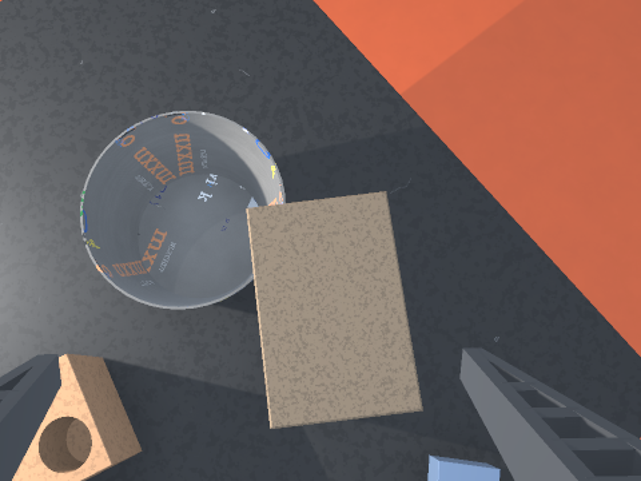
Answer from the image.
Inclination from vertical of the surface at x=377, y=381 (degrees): 90
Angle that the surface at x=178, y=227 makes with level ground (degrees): 0
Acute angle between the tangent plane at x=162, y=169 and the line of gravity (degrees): 12
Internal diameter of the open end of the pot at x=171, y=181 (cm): 14.2
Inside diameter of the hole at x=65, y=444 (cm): 3.6
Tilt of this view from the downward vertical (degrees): 13
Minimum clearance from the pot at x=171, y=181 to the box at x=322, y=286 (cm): 0.4
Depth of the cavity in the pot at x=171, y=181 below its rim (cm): 8.5
